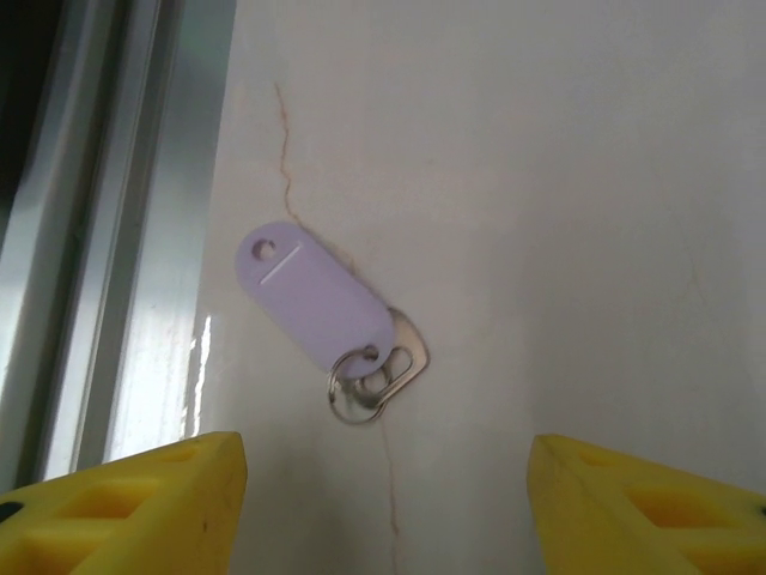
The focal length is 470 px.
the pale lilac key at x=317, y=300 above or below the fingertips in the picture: above
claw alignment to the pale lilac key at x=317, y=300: 0.7in to the left, then 0.5in up
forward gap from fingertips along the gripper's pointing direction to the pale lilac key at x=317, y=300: 1.6in
